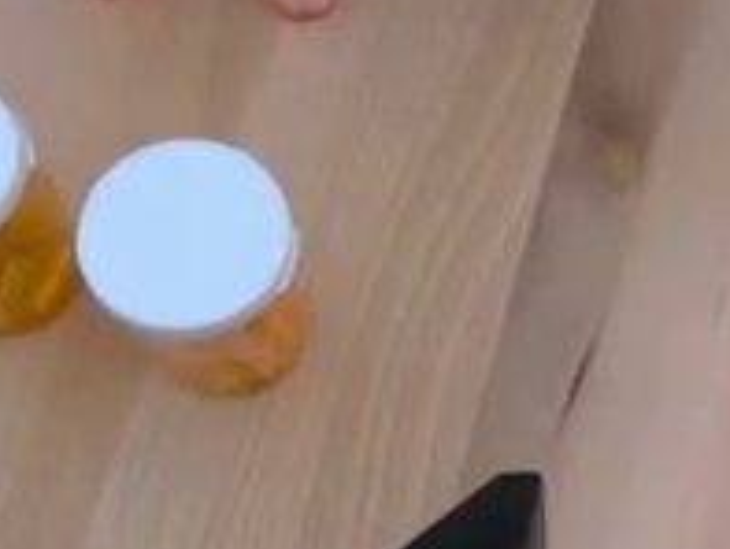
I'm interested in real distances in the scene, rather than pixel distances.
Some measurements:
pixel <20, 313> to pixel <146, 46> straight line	9.2 centimetres.
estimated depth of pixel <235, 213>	28.1 centimetres.
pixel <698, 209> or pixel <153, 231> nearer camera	Pixel <153, 231>.
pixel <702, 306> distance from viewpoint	38.0 centimetres.
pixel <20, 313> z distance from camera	33.1 centimetres.
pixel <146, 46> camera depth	37.6 centimetres.
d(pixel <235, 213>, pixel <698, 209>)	17.8 centimetres.
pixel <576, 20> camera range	37.1 centimetres.
